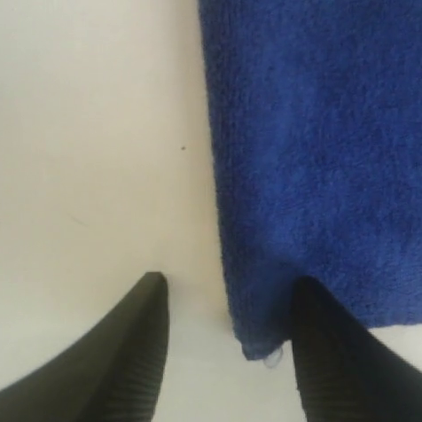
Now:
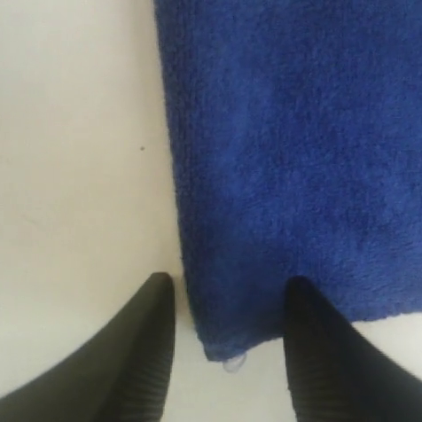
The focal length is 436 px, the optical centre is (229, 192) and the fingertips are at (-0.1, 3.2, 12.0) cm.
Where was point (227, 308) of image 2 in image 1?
[267, 308]
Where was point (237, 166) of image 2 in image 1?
[279, 165]
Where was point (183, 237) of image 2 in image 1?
[224, 237]
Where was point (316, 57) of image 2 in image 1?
[361, 54]
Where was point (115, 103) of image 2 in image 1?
[157, 102]
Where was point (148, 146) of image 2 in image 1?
[189, 146]
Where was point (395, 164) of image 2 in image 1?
out of view
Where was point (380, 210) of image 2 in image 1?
out of view
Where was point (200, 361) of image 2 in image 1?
[239, 359]
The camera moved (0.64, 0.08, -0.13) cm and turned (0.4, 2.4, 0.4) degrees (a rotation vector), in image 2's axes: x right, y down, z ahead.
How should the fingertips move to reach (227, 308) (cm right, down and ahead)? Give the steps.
Same point in image 1: (267, 308)
Lens distortion: small
Without the rotation = (267, 308) rotated by (-0.4, -2.4, -0.4) degrees = (250, 311)
Parallax in x = 250 - 227 = 23 px
Pixels from centre = 250 - 229 = 21 px
Depth = (focal length * move right - pixels from centre * move ahead) / parallax = (436 * 0.64 - 21 * (-0.13)) / 23 = (279.04 - (-2.73)) / 23 = 281.77 / 23 = 12.3 cm
Right of the camera = (x - centre x) * depth / focal length = (227 - 229) * 12.3 / 436 = -0.1 cm
Down from the camera = (y - centre y) * depth / focal length = (308 - 192) * 12.3 / 436 = 3.3 cm
Offset = (right, down, depth) - fingertips = (-0.1, 3.3, 12.3) - (-0.1, 3.2, 12.0) = (0.0, 0.1, 0.3) cm
Between the fingers? yes
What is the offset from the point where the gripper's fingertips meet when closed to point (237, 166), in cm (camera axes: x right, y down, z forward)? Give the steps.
Same point in image 1: (279, 165)
Lens distortion: small
Without the rotation = (279, 165) rotated by (-0.4, -2.4, -0.4) degrees = (260, 168)
Parallax in x = 260 - 237 = 23 px
Pixels from centre = 260 - 229 = 31 px
Depth = (focal length * move right - pixels from centre * move ahead) / parallax = (436 * 0.64 - 31 * (-0.13)) / 23 = (279.04 - (-4.03)) / 23 = 283.07 / 23 = 12.3 cm
Right of the camera = (x - centre x) * depth / focal length = (237 - 229) * 12.3 / 436 = 0.2 cm
Down from the camera = (y - centre y) * depth / focal length = (166 - 192) * 12.3 / 436 = -0.7 cm
Offset = (right, down, depth) - fingertips = (0.2, -0.7, 12.3) - (-0.1, 3.2, 12.0) = (0.3, -3.9, 0.3) cm
Between the fingers? no
